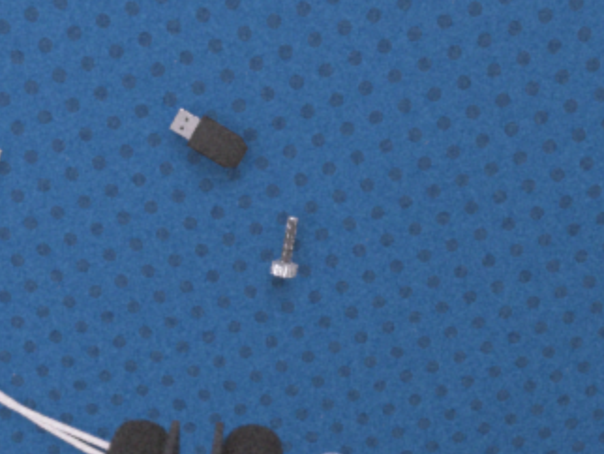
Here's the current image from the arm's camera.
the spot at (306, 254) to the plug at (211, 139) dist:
83 millimeters.
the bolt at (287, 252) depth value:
383 millimeters.
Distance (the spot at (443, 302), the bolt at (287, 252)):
96 millimeters.
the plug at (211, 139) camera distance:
368 millimeters.
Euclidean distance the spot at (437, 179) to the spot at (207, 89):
134 millimeters.
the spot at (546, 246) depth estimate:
401 millimeters.
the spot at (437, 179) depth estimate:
389 millimeters.
